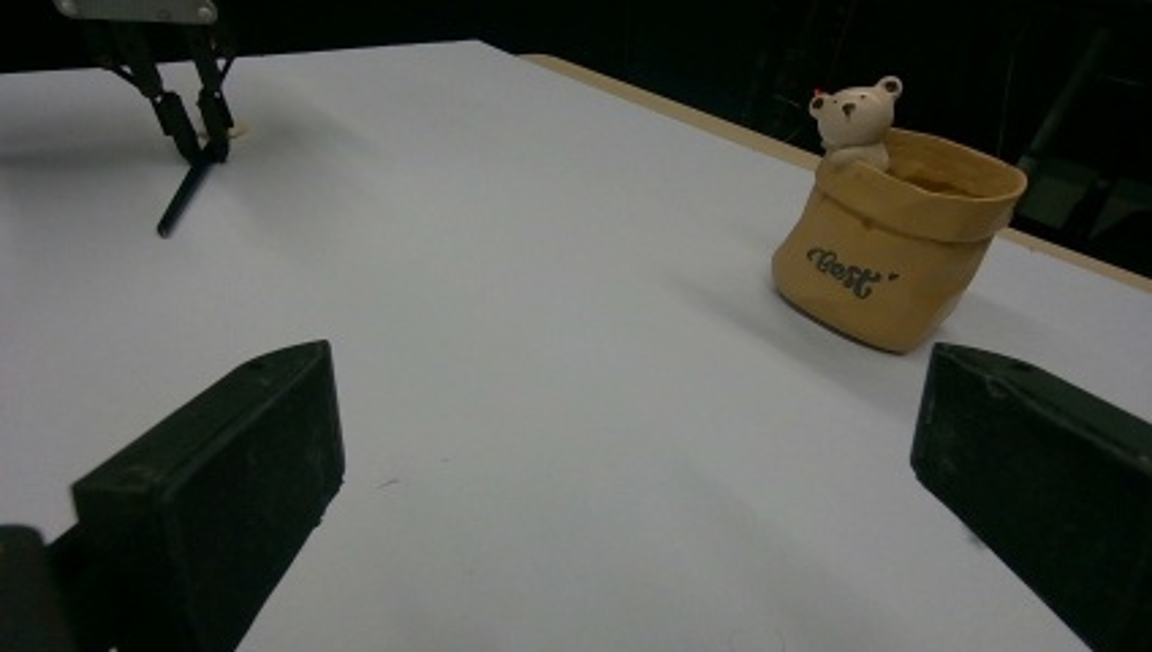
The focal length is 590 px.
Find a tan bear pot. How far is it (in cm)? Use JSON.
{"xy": [878, 256], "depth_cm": 24.2}
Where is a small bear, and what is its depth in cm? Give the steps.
Pixel: (854, 115)
Edge pixels: (814, 114), (890, 123)
Size in the image = √((890 - 814)² + (123 - 114)²) = 77 px
Real size ≈ 2.9 cm
Depth = focal length × real size / size in the image = 590 × 2.9 / 77 = 22.2 cm
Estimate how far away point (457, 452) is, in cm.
20.2
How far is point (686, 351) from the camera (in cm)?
25.5
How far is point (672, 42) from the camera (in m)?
1.649
